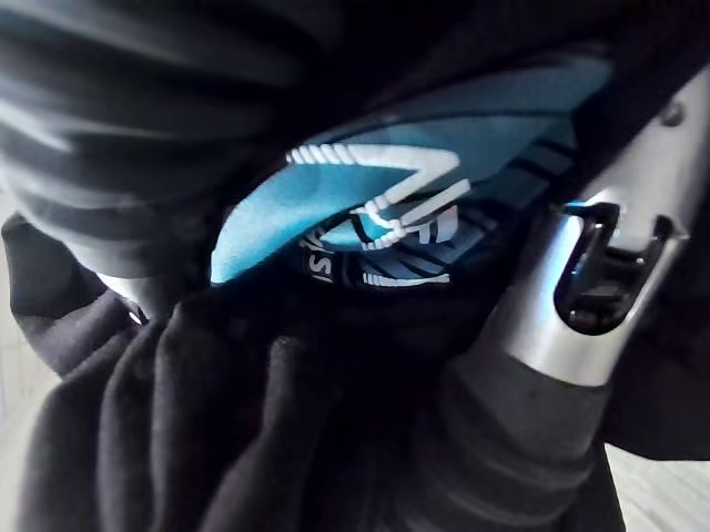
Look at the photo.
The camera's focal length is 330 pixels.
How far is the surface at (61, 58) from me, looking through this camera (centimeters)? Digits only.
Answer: 9.7
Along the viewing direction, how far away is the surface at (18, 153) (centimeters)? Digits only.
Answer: 6.2
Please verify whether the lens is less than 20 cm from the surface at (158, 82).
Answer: Yes.
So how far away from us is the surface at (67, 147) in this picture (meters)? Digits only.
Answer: 0.061
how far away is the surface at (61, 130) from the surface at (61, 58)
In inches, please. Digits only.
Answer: 2.0
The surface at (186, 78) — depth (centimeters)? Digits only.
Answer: 8.3
